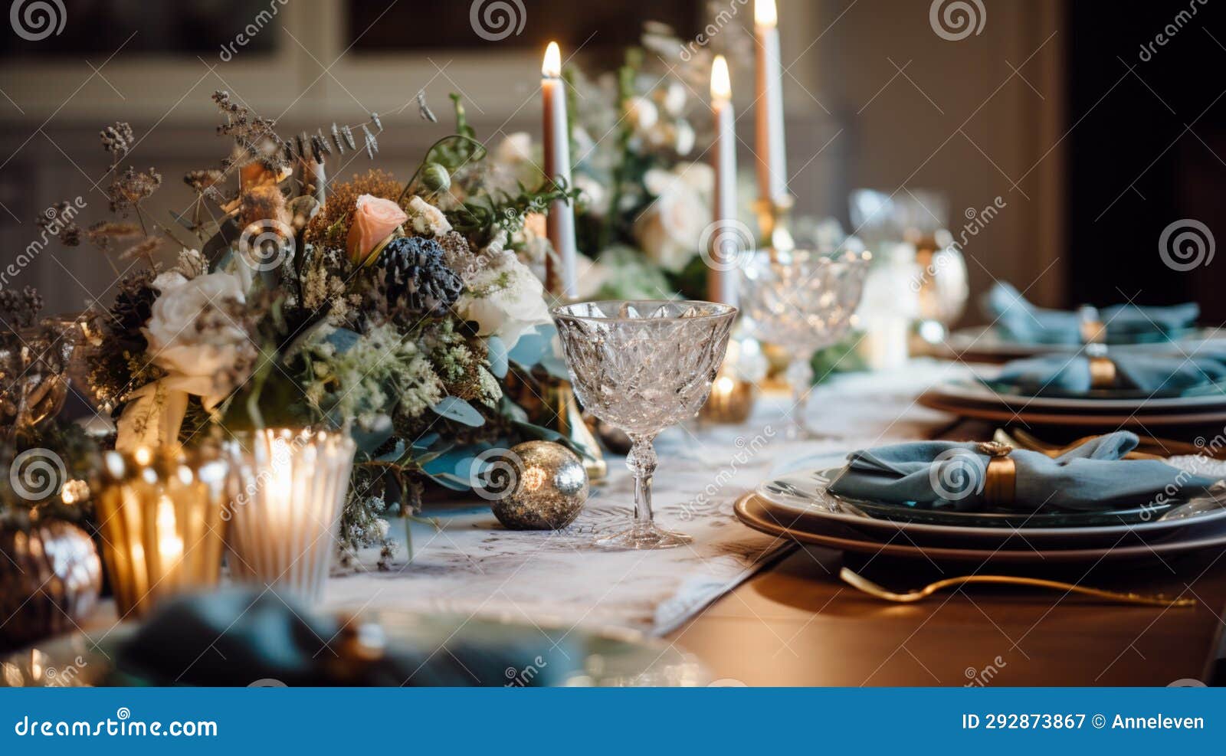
Prompt: how long the gold fork at pixel (x=1003, y=580) is? (in inches) Digits only.
Response: 7.4

Prompt: What's the minimum gripper opening that fits around the gold glitter ornament ball at pixel (x=539, y=486)? (in inches) Digits only.
Response: 2.4

Prompt: Give an estimate of the overall length of the blue napkin on plate at pixel (x=309, y=651). (in inches) Digits only.
Response: 8.3

Prompt: Quick question, how long is the second crystal coupe glass at pixel (x=644, y=381)? (in inches) Digits only.
Response: 5.7

